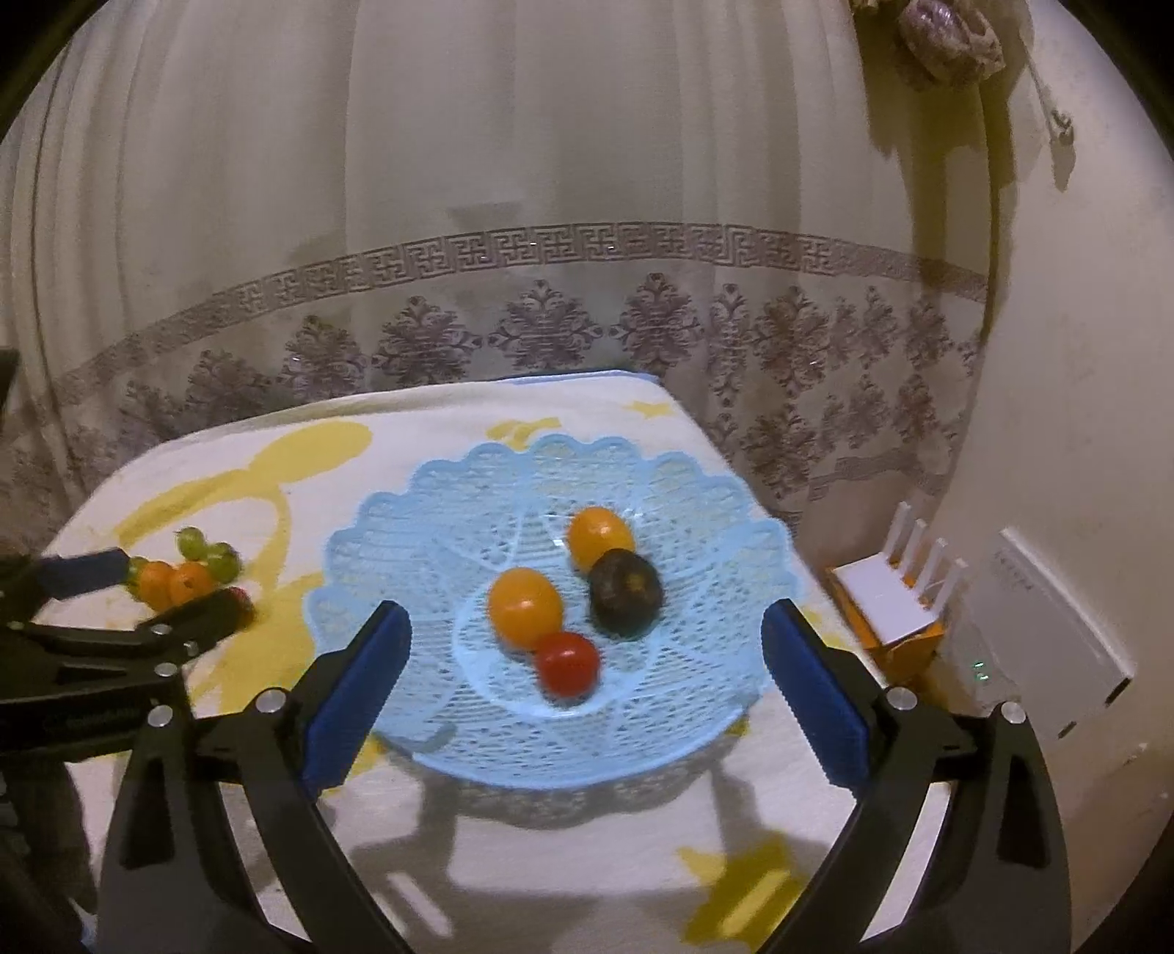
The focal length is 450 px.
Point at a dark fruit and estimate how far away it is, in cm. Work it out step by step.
Position in the image: (625, 584)
Edges: (606, 629), (641, 557)
Apparent span = √((641 − 606)² + (629 − 557)²) = 80 px
True span ≈ 3.9 cm
Depth = focal length × true span / apparent span = 450 × 3.9 / 80 = 21.9 cm
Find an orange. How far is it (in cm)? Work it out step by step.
Position in the image: (596, 531)
Edges: (568, 548), (625, 523)
Apparent span = √((625 − 568)² + (548 − 523)²) = 62 px
True span ≈ 3.3 cm
Depth = focal length × true span / apparent span = 450 × 3.3 / 62 = 24.0 cm
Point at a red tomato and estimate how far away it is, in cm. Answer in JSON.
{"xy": [564, 657], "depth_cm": 17.6}
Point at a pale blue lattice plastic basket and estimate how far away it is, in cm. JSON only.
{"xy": [467, 707], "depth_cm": 17.3}
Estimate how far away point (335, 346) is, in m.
0.524
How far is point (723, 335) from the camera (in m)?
0.492
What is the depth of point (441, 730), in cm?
14.7
